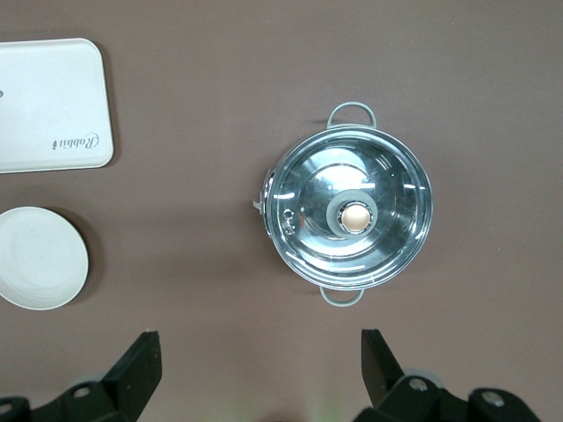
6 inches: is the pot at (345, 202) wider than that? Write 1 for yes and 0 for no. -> 1
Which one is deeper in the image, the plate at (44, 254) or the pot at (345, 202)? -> The plate lies farther out.
